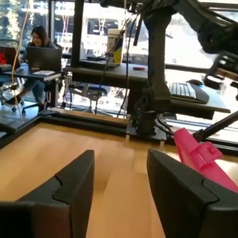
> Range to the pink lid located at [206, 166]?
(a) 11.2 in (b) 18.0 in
(a) 11.2 in
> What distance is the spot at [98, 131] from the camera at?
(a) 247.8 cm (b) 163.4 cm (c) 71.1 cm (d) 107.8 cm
(c) 71.1 cm
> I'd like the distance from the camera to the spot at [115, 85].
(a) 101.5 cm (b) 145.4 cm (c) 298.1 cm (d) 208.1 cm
(a) 101.5 cm
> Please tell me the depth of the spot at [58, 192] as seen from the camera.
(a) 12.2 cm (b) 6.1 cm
(b) 6.1 cm
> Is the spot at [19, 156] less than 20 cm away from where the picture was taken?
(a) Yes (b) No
(b) No
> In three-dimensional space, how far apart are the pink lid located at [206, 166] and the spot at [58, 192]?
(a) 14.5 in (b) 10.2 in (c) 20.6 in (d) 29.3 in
(b) 10.2 in
